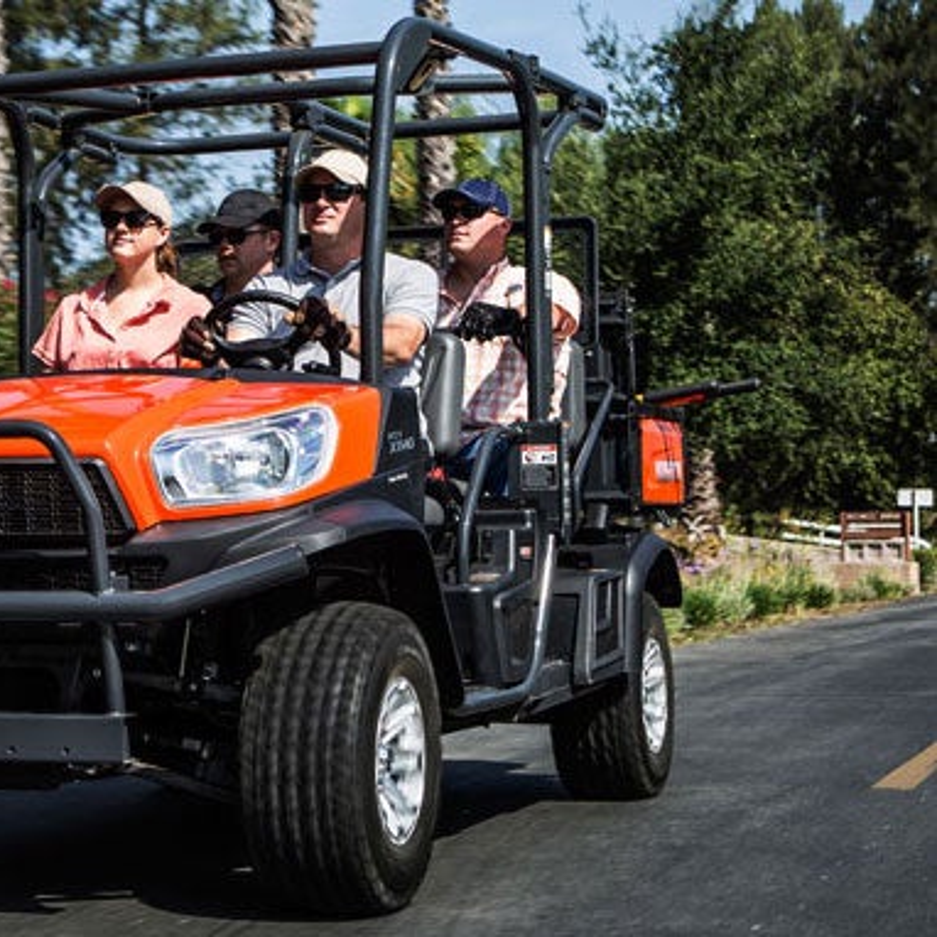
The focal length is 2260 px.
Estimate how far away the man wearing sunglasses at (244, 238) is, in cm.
772.3
